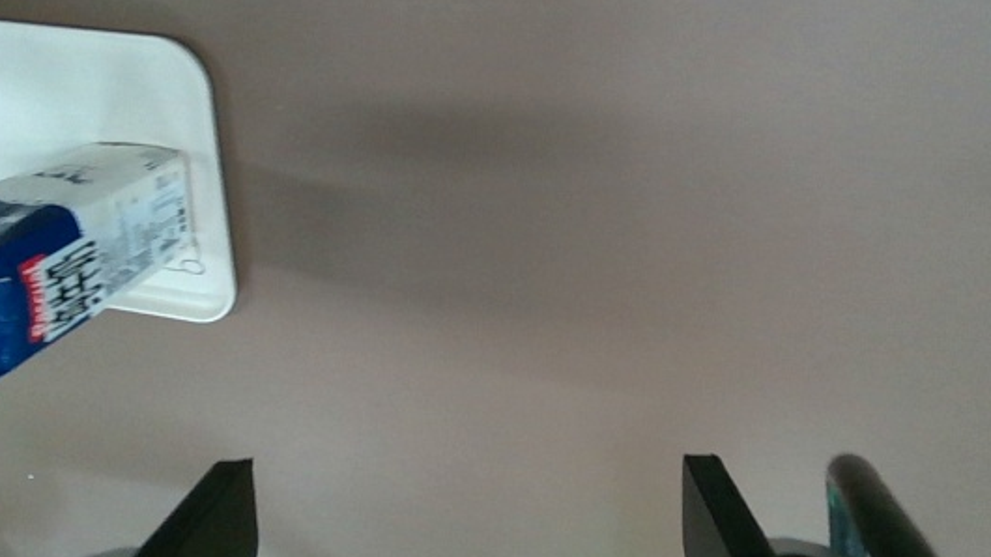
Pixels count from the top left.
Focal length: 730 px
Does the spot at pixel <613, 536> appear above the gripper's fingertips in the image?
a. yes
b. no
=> b.
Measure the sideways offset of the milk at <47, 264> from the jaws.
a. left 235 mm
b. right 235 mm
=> a.
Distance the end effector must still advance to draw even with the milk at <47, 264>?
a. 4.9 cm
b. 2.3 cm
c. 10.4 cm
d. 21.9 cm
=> d.
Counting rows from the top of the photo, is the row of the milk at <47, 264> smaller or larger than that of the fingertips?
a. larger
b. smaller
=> b.
